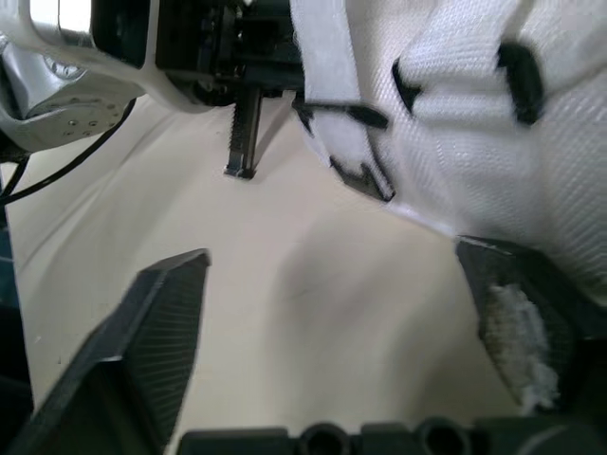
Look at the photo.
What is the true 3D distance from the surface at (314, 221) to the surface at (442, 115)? Approx. 8.2 cm
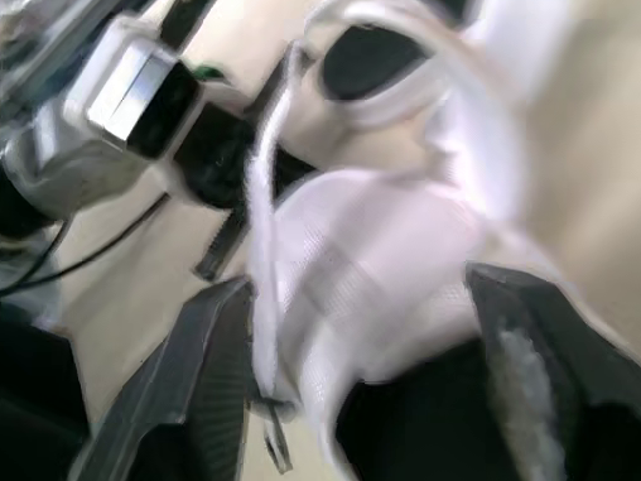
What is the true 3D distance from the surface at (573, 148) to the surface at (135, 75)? Approx. 17.4 cm
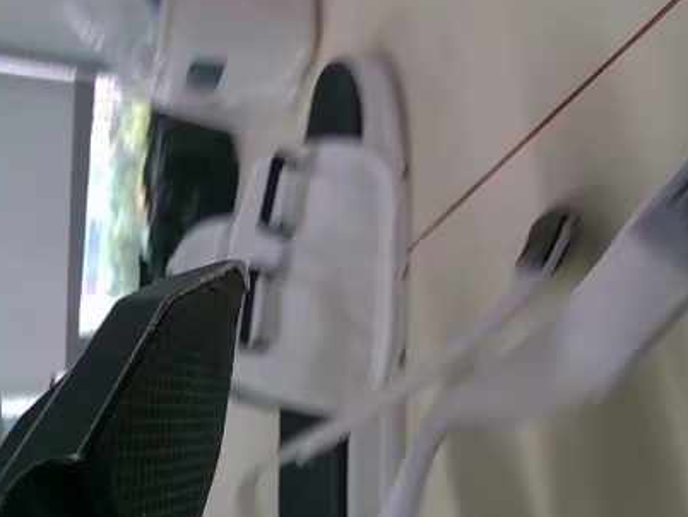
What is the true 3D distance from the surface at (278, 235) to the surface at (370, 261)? Approx. 4.0 cm
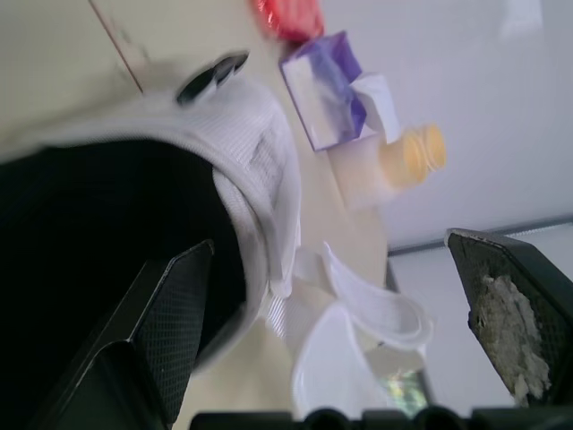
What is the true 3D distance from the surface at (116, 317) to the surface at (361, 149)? Approx. 40.2 cm
